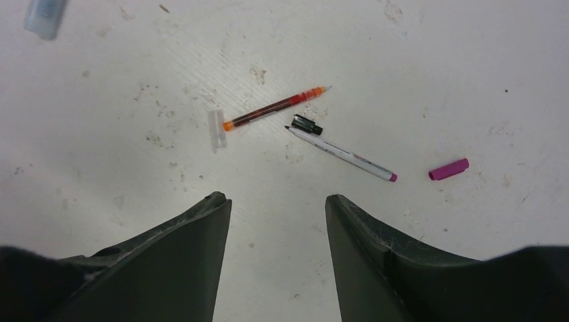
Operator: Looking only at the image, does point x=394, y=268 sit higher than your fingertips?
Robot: No
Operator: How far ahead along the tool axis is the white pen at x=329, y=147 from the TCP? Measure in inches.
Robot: 5.1 in
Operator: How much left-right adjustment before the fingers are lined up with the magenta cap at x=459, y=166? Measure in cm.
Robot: 19.7 cm to the right
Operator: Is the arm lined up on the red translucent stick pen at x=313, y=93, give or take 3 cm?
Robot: No
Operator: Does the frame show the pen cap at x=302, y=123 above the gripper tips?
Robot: Yes
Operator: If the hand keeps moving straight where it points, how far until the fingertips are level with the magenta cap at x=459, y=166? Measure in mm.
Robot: 117 mm
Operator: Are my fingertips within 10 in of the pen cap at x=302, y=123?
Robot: Yes
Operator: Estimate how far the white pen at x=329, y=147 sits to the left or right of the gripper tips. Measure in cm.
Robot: 5.3 cm to the right
